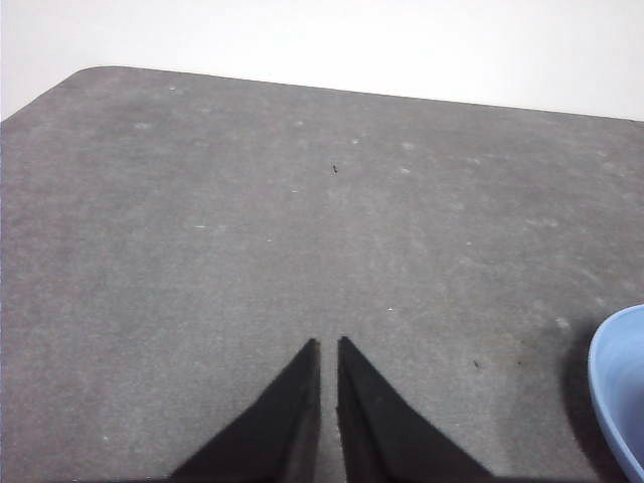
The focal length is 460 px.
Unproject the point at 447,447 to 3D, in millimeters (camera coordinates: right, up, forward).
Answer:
(19, -33, 74)

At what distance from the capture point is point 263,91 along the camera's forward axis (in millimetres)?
651

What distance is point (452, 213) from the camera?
0.42 m

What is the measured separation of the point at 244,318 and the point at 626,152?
0.59 metres

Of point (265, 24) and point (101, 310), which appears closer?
point (101, 310)

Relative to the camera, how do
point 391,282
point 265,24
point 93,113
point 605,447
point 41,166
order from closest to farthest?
1. point 605,447
2. point 391,282
3. point 41,166
4. point 93,113
5. point 265,24

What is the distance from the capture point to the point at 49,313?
0.880 ft

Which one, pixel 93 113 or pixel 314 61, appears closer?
pixel 93 113

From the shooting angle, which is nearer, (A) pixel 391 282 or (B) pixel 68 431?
(B) pixel 68 431

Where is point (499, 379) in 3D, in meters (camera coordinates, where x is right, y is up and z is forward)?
(0.099, -0.080, 0.266)

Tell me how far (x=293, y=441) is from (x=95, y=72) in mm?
687

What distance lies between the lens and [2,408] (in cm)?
21.7

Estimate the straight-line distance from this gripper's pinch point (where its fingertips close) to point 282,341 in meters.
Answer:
0.15

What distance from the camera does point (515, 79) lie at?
0.70 meters

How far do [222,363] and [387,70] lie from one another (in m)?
0.56

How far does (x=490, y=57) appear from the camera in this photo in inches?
26.84

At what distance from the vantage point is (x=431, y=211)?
0.42 m

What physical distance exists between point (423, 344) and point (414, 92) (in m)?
0.52

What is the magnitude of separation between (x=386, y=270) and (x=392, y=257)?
0.060 ft

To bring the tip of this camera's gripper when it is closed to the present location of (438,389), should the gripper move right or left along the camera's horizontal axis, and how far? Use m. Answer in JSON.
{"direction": "right", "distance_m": 0.059}

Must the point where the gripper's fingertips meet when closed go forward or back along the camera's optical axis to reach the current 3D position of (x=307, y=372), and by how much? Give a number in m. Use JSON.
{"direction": "back", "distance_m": 0.022}

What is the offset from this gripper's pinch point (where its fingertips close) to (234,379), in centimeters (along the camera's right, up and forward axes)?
(-5.2, -4.4, 12.2)

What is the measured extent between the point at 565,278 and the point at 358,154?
0.25m

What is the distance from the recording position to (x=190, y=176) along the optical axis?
0.42 m

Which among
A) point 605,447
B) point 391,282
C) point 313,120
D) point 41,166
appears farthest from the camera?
point 313,120

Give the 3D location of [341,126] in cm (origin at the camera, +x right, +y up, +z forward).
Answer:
(1.5, 14.5, 57.3)

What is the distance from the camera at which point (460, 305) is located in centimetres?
31.7
